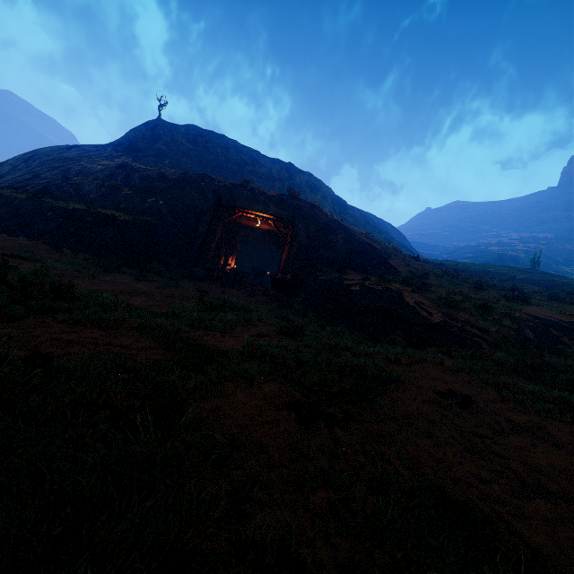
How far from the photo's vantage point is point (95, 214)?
593 inches

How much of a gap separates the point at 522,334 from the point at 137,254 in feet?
55.4

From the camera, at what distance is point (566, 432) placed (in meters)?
4.18

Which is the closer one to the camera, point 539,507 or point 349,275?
point 539,507

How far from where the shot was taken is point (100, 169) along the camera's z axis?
2506 cm

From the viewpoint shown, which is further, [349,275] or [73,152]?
[73,152]

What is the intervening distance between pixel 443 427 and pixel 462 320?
8000mm

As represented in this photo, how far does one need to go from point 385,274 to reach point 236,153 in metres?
38.1

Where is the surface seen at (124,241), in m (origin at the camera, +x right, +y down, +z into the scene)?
(-7.91, -2.20, 13.95)

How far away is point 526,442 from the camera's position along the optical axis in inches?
141

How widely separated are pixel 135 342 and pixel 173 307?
3.89 meters

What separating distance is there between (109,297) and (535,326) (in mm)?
14949

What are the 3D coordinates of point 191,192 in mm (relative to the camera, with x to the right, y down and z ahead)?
(-7213, -7145, 21672)

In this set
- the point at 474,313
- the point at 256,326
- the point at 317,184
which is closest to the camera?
the point at 256,326

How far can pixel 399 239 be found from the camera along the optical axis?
75.1 m

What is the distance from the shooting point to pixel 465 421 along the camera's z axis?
3816 mm

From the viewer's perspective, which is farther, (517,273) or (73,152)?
(517,273)

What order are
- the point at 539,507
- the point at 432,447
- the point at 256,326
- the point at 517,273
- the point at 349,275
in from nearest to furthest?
the point at 539,507 → the point at 432,447 → the point at 256,326 → the point at 349,275 → the point at 517,273

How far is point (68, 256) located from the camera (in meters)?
11.8

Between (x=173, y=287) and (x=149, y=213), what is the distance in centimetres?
936

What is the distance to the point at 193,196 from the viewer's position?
21.0m

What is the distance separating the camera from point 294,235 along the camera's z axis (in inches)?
770

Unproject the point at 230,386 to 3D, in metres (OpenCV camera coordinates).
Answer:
(-0.62, 1.09, 3.16)
